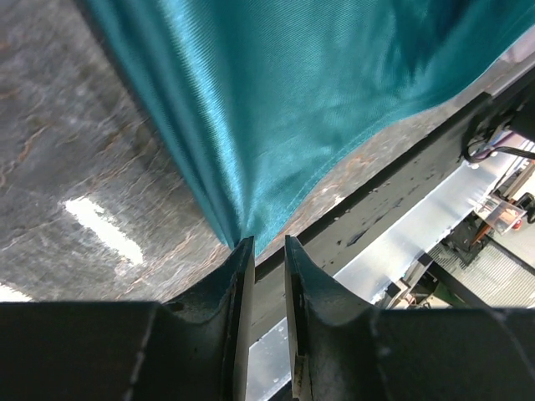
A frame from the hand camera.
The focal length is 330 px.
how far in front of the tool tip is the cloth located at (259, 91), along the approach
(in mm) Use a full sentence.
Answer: The forward distance from the fingertips along the gripper's axis to the cloth is 33 millimeters.
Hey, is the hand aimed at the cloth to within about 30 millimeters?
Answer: no
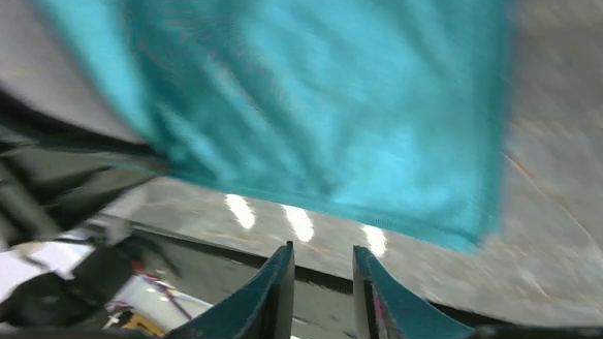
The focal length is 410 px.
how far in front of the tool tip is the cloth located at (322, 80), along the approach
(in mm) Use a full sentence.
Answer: The forward distance from the fingertips along the gripper's axis to the cloth located at (322, 80) is 76 millimeters.
